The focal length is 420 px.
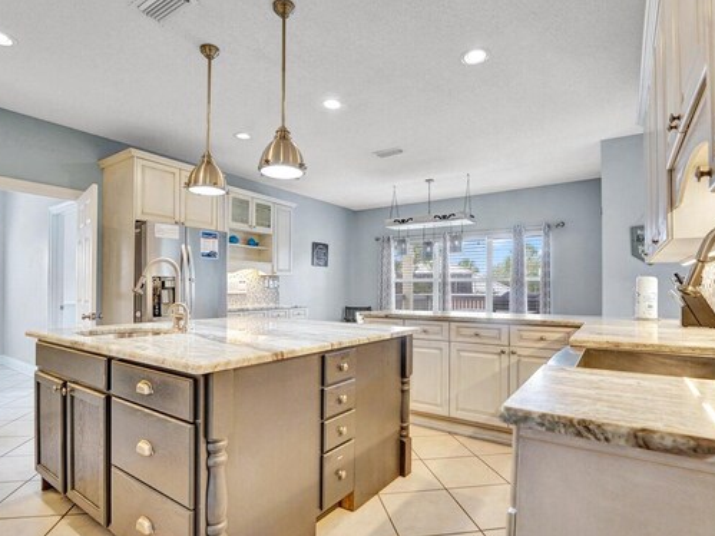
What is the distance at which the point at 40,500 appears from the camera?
6.76 ft

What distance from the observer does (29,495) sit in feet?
6.94

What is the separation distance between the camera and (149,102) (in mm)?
3315

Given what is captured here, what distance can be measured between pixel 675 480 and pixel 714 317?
7.26 feet

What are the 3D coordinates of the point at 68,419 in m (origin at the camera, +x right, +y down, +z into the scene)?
(-1.33, 0.69, 1.86)

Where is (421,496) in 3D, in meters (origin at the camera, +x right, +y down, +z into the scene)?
(0.35, 1.24, 2.24)

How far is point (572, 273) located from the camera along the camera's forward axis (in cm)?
589

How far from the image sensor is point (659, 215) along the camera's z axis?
6.21 feet

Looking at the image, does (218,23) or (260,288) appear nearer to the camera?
(218,23)

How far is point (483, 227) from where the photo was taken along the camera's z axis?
6.55 metres

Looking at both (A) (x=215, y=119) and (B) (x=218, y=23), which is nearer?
(B) (x=218, y=23)

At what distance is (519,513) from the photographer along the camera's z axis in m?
0.71

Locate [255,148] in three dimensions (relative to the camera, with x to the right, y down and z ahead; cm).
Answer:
(-108, -126, 445)

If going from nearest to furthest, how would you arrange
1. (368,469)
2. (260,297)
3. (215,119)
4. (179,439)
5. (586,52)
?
(179,439)
(368,469)
(586,52)
(215,119)
(260,297)

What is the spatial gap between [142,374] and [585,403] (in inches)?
55.5

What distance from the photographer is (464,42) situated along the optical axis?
101 inches

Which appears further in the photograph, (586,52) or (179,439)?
(586,52)

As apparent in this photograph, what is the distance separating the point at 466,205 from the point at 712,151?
593 cm

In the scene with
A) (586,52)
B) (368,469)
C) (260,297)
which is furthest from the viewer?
(260,297)

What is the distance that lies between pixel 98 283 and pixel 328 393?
313 centimetres

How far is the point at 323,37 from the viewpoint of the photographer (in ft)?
8.21

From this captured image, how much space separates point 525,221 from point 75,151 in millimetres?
5591

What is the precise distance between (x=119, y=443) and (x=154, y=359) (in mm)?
475
